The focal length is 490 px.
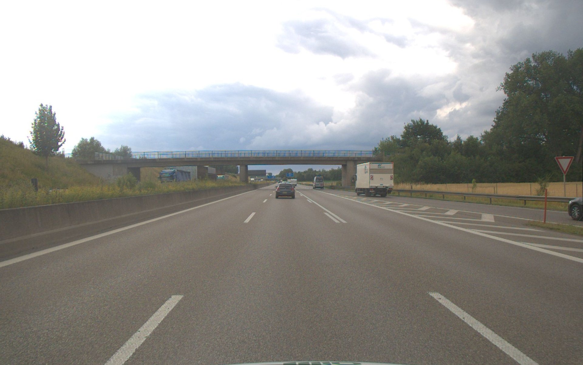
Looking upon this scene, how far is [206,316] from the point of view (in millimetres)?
5715

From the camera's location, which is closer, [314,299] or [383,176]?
[314,299]

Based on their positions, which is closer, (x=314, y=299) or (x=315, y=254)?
(x=314, y=299)

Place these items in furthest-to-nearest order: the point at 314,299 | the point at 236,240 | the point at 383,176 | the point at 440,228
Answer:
the point at 383,176
the point at 440,228
the point at 236,240
the point at 314,299

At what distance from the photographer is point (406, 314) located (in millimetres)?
5814

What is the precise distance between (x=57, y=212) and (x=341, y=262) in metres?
7.65

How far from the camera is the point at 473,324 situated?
538 centimetres

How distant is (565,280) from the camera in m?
7.71

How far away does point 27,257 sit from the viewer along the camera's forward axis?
9.88 meters

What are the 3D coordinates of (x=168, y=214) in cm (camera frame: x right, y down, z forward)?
(-611, 159, 2347)

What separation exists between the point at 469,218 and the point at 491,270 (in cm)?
1283

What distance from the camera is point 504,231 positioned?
15478 millimetres

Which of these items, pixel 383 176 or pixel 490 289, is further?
pixel 383 176

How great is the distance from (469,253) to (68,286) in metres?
7.93

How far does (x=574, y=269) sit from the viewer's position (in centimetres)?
876

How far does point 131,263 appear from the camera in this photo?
926cm

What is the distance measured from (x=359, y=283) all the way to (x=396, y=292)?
78 cm

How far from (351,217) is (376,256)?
10938 mm

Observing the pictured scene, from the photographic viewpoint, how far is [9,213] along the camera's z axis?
1033cm

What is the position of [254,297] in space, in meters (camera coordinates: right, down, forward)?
(-0.55, 1.49, 6.53)

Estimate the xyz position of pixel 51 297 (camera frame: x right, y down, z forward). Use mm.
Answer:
(-3295, 1512, 6599)

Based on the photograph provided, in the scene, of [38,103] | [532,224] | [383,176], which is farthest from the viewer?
[38,103]

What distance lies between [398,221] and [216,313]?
46.5 ft
